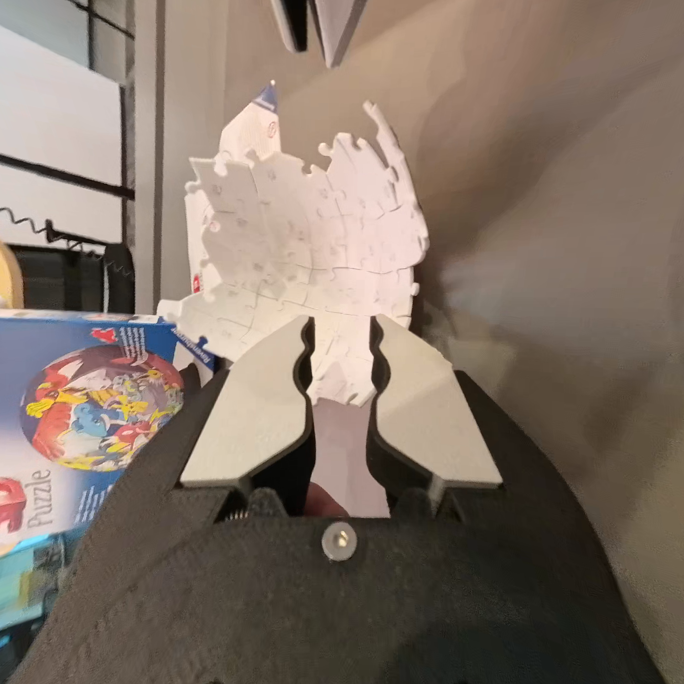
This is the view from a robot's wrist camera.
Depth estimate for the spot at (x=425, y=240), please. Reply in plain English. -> The spot at (x=425, y=240) sits about 11.0cm away.
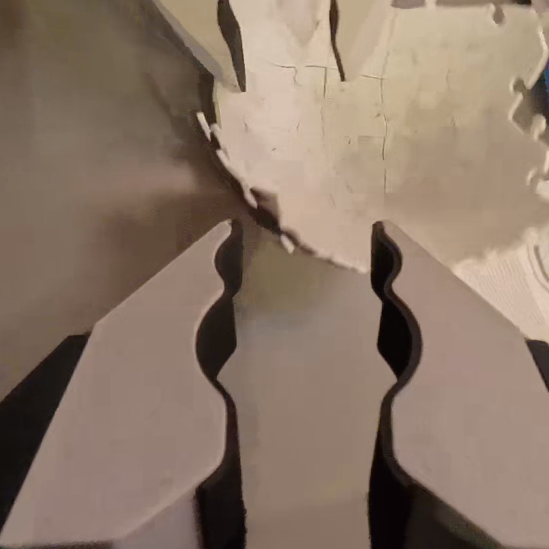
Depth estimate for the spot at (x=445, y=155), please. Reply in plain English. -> The spot at (x=445, y=155) sits about 21.2cm away.
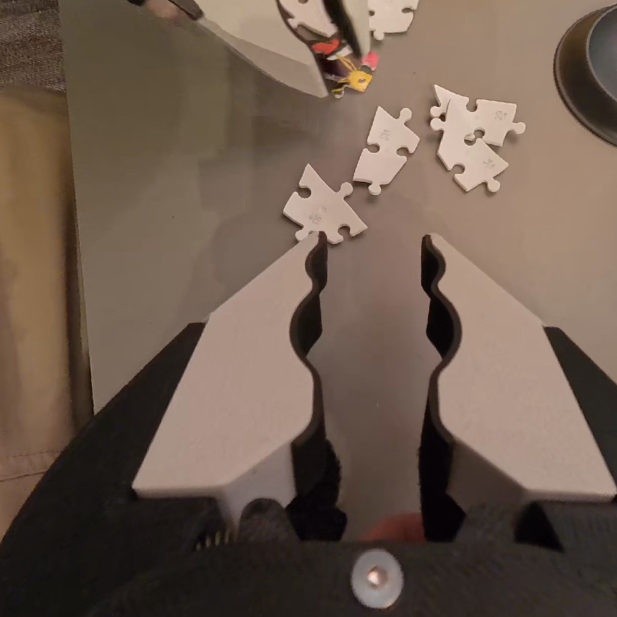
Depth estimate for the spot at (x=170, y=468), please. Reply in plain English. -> The spot at (x=170, y=468) sits about 7.1cm away.
